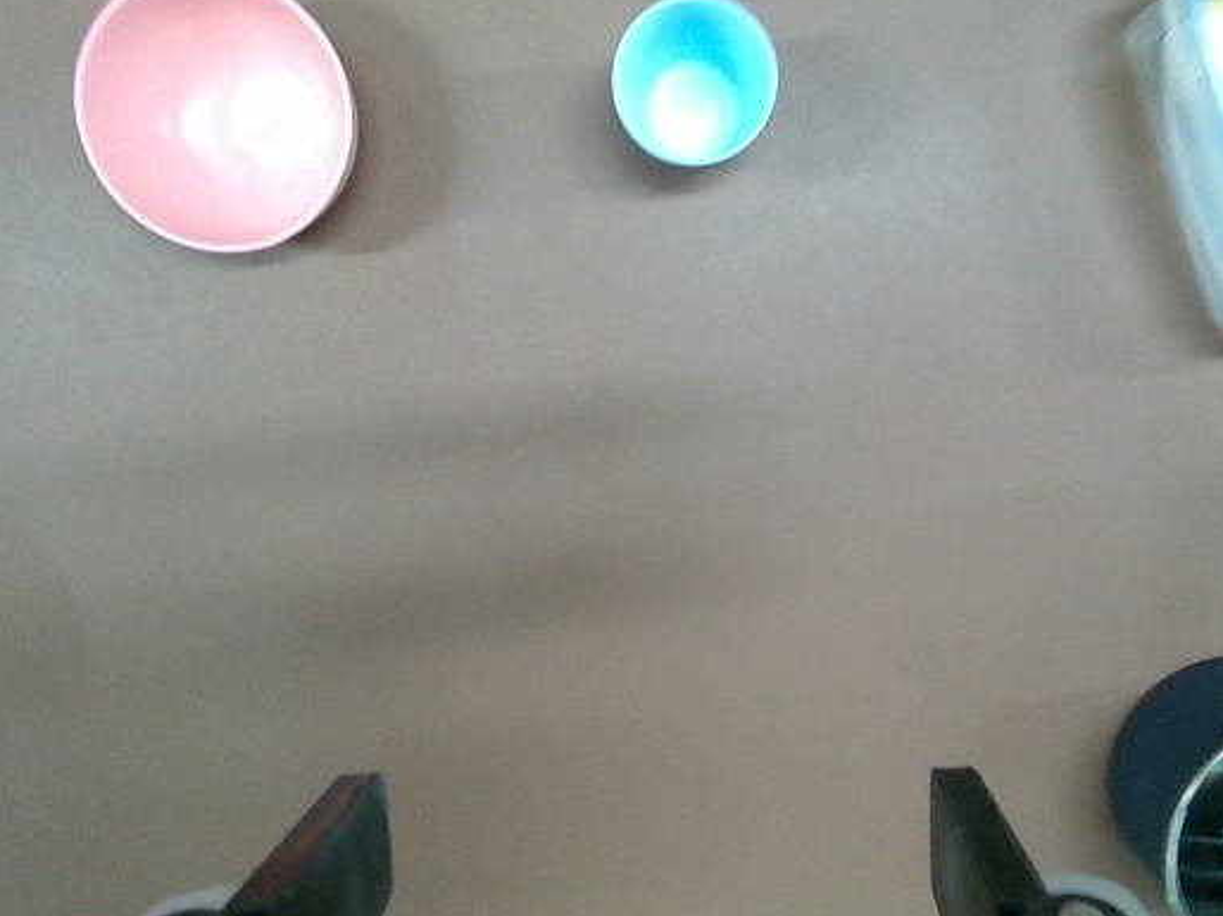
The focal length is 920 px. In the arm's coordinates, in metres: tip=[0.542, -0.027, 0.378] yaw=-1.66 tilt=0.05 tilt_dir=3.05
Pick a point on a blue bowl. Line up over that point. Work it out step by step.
Blue bowl: pixel (695, 63)
Where the gripper would land: (699, 442)
Error right in the picture ≈ 0.001 m
Error up in the picture ≈ 0.209 m
Picture right, in the arm's axes = (cos(yaw), sin(yaw)) = (cos(-1.66), sin(-1.66)) = (-0.089, -0.996)
Picture up, in the arm's axes = (-sin(yaw), cos(yaw)) = (0.996, -0.089)
Move = error right · picture right + error up · picture up = 0.001 · (-0.089, -0.996) + 0.209 · (0.996, -0.089) = (0.208, -0.020) m
New position = tip + move = (0.542, -0.027) + (0.208, -0.020) = (0.750, -0.047) m
Length of the move = √(0.208² + (-0.020)²) = 0.209 m
Lined up before moving (within 0.02 m)? 0.209 ≥ 0.02, so no
